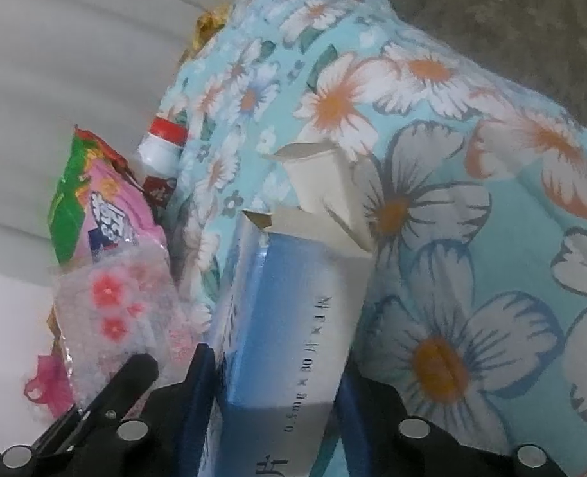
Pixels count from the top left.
Is the surface at column 227, row 240 farther from the camera than the surface at column 150, row 141? No
I'm trying to tell which is farther from the camera, the surface at column 401, row 272 or the surface at column 317, row 412. Tell me briefly. the surface at column 401, row 272
Report the point-to-point distance between the surface at column 150, row 141 and the surface at column 413, row 398. (Unit: millimetres) Roughly is fine. Answer in a sentence. It comes to 346 mm.
